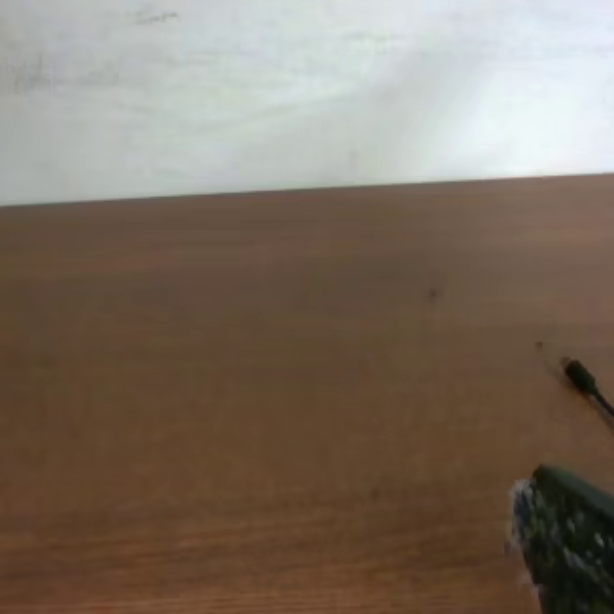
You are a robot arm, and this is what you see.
To be level with the small plug at 577,375, the gripper must still advance 22.5 cm.
Relative to the gripper, the small plug at 577,375 is on the right.
